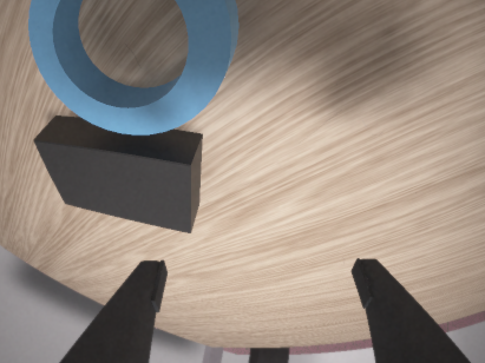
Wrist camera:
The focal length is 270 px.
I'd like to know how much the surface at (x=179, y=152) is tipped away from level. 90°
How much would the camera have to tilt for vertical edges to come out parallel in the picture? 43°
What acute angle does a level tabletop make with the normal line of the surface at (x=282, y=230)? 90°
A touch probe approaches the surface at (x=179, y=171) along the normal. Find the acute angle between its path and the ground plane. 89°
